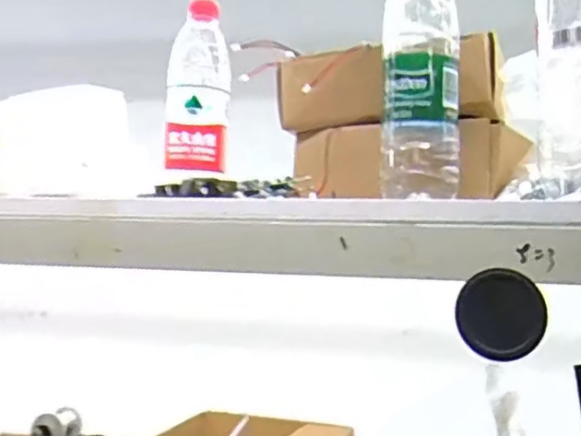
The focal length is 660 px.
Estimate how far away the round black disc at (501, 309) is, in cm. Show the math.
Edges: (501, 268), (501, 362)
True span ≈ 6.6 cm
Span in the image = 362 - 268 = 94 px
Depth = focal length * true span / span in the image = 660 * 6.6 / 94 = 46.3 cm
